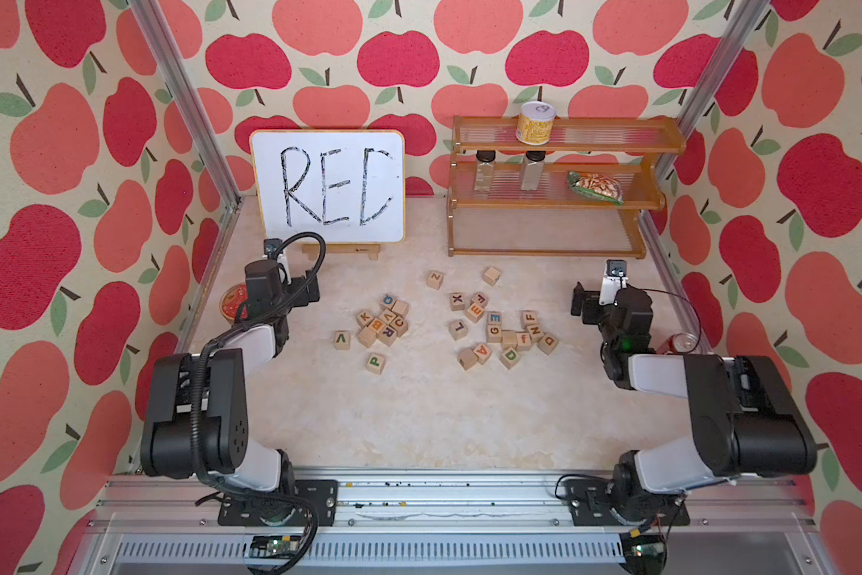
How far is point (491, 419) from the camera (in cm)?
84.5
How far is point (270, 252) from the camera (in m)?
0.805
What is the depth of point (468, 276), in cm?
105.4
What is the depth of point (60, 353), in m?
0.671
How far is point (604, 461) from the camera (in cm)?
79.9
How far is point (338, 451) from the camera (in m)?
0.816
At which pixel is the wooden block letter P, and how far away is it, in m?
(374, 363), 0.889 m
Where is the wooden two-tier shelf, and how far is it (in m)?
(595, 162), 1.171 m
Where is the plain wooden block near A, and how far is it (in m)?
(467, 358), 0.909 m
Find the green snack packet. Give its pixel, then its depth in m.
(601, 187), 0.965 m
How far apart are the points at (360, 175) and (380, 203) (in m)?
0.082
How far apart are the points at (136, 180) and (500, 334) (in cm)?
80.6
